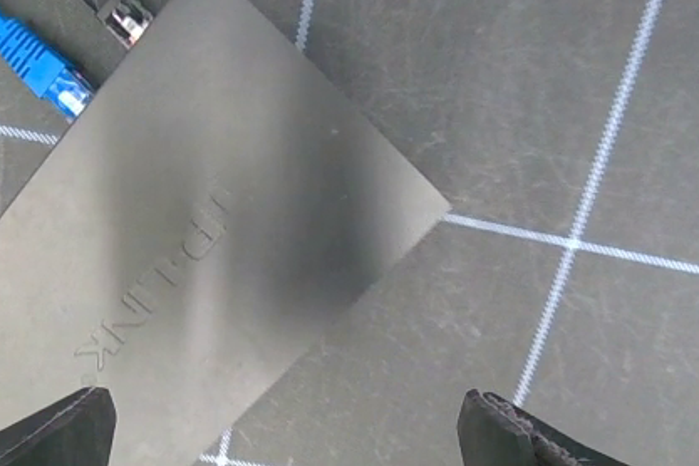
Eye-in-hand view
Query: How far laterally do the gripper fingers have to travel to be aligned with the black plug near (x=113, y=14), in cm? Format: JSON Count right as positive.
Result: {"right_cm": -5.1}
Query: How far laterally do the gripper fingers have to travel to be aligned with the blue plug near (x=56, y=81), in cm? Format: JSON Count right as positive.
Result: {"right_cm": -6.9}
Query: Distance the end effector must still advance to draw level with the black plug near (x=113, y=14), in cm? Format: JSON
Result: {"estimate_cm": 11.0}
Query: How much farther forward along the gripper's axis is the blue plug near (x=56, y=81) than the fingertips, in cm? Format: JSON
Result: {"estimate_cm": 9.9}
